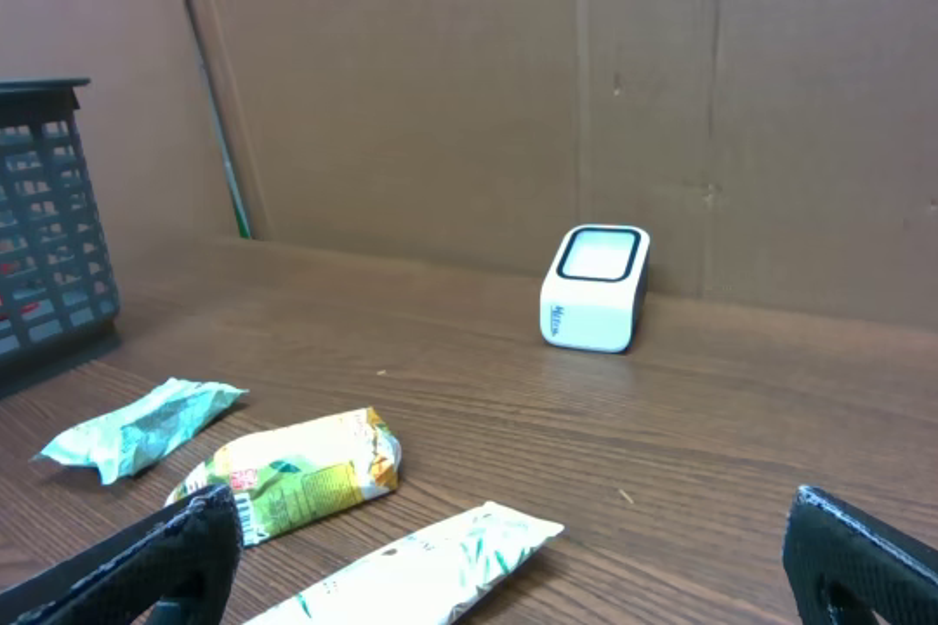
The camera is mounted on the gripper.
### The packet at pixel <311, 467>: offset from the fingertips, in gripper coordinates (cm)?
Left: 12.4 centimetres, down: 16.2 centimetres, forward: 20.3 centimetres

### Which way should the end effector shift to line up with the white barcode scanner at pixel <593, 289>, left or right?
Right

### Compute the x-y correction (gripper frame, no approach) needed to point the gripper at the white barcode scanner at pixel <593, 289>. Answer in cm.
Right: 7.5 centimetres, down: 12.8 centimetres

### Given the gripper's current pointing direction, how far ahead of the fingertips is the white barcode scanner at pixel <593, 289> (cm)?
41.2 centimetres

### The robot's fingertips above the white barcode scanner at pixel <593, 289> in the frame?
No

